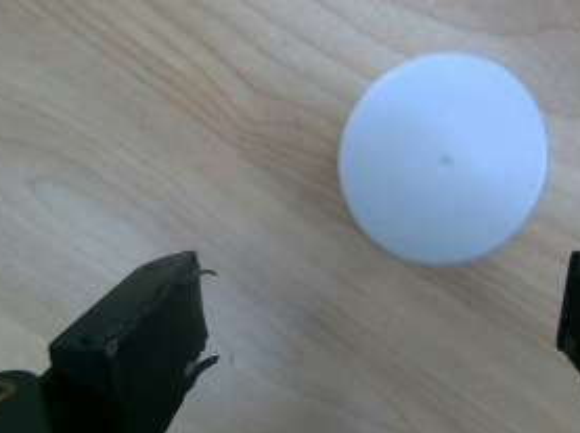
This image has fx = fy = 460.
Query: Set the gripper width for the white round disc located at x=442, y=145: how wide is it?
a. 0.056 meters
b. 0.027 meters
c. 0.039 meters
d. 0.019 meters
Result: c.
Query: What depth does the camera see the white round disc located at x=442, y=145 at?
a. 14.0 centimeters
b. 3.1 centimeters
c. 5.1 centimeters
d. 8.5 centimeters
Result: d.
